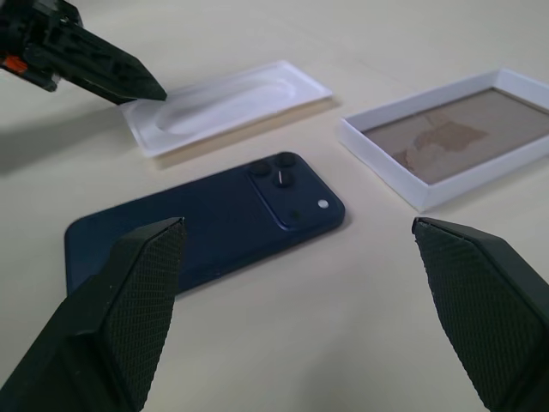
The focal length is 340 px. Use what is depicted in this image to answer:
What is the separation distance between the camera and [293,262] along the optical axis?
189 mm

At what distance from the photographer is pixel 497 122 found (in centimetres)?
26.5

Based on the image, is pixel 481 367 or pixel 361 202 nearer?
pixel 481 367

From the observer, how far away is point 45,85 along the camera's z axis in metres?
0.229

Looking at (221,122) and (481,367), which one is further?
(221,122)

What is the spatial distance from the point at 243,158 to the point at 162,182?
0.063 meters

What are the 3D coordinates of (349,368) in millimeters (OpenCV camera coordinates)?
(32, 65, 135)

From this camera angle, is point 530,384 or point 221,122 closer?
point 530,384

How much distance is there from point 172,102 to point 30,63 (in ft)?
0.387

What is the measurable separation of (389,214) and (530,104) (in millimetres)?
186

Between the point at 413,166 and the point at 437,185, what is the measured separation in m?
0.036

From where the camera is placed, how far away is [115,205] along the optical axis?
0.771 feet

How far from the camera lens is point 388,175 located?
224 millimetres

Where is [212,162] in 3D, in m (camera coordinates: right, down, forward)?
(-0.044, -0.033, 0.260)

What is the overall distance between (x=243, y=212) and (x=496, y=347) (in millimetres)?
157

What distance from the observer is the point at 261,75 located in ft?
1.148

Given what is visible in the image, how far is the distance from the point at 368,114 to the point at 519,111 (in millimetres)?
127

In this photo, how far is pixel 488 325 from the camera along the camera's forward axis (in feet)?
0.225

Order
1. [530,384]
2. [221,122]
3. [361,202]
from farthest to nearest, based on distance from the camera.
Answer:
[221,122], [361,202], [530,384]

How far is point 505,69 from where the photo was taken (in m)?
0.304

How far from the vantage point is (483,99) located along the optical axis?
0.290 meters

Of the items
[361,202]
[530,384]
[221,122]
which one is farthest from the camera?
[221,122]

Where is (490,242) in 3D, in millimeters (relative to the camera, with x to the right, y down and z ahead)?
(49, 8, 75)
